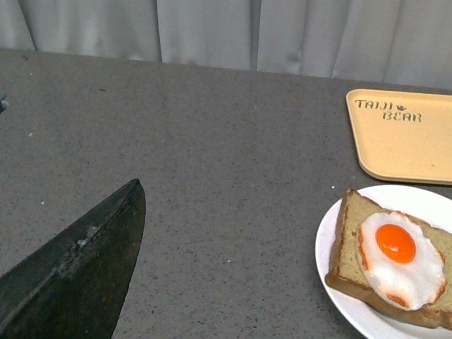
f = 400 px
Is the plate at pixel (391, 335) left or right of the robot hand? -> Right.
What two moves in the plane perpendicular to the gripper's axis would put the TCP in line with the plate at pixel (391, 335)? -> Right: 8.8 centimeters / down: 24.9 centimeters.
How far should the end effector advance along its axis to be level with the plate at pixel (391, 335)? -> 11.5 centimeters.
